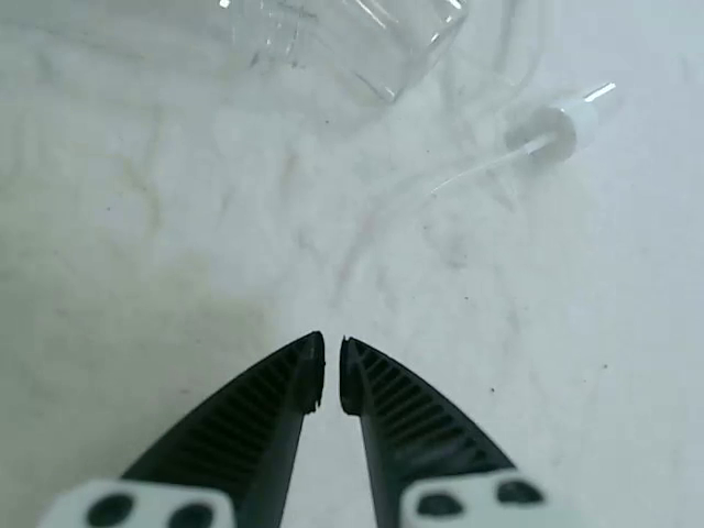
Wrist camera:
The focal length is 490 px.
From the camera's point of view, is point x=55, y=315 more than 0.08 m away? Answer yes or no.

Yes

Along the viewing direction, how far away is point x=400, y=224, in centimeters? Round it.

19 cm

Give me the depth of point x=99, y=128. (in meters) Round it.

0.16 m

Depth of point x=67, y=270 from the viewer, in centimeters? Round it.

15 cm

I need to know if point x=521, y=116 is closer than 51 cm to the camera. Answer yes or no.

Yes

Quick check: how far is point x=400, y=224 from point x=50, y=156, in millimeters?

117 mm

